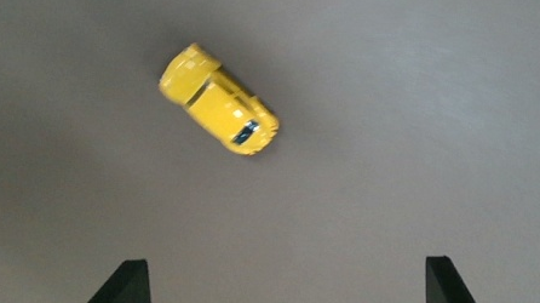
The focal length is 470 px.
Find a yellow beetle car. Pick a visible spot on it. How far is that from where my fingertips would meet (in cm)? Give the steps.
Where the fingertips would meet: at (289, 263), depth ~ 16.4 cm
Yellow beetle car: at (194, 81), depth ~ 36.0 cm
Forward = object depth - fingertip depth = 36.0 - 16.4 = 19.6 cm
Right of the fingertips ~ -8.6 cm
Down from the fingertips ~ -6.8 cm
Straight-line distance = sqrt(forward**2 + right**2 + down**2) = sqrt(19.6**2 + (-8.6)**2 + (-6.8)**2) = 22.5 cm
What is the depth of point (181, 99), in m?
0.362
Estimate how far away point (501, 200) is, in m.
0.406
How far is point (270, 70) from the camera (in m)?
0.399
